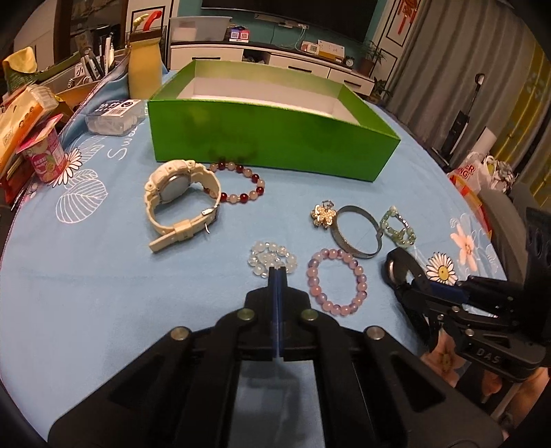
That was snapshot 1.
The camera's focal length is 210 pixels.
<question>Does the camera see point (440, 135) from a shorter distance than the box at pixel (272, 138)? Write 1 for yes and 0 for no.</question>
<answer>0</answer>
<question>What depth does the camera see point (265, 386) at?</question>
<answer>10.3 cm</answer>
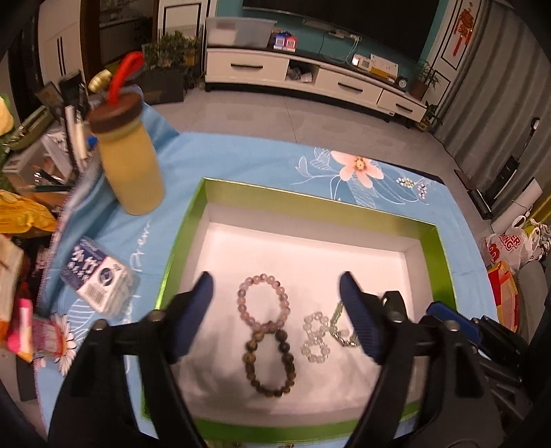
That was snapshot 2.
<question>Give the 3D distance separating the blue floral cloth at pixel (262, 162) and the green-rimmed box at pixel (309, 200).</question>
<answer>15.1 cm</answer>
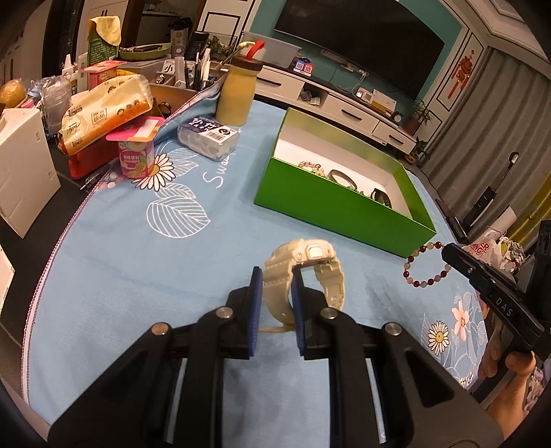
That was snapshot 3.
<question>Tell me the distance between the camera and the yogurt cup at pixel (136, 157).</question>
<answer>20.5 cm</answer>
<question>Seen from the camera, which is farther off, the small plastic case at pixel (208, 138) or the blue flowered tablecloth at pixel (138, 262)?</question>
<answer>the small plastic case</answer>
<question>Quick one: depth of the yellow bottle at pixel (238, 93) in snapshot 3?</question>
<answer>34.3 cm</answer>
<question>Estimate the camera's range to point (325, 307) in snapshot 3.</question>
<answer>8.5 cm</answer>
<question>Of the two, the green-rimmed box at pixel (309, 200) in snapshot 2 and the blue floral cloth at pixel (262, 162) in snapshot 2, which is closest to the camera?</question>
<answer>the green-rimmed box</answer>
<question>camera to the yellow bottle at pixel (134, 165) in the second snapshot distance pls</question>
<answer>18.1 cm</answer>
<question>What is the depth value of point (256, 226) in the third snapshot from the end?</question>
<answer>17.8 cm</answer>
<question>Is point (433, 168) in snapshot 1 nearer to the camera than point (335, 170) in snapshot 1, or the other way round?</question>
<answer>point (335, 170) in snapshot 1</answer>
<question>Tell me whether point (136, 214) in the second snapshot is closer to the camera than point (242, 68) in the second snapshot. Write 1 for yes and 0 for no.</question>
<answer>1</answer>
